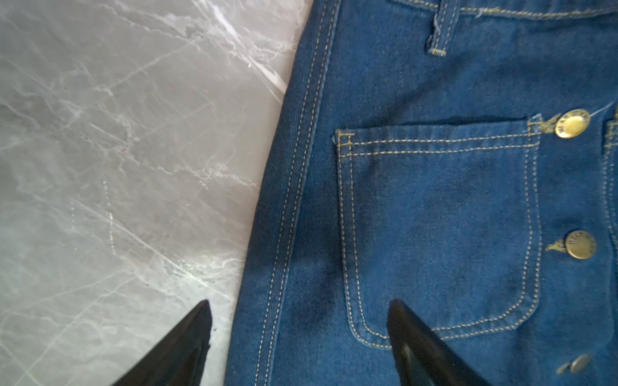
> How do I get my jaws over to the waistband? Need all three directions. I need it in mm. Tell me briefly.
Estimate: 143mm right, 116mm up and 88mm forward.
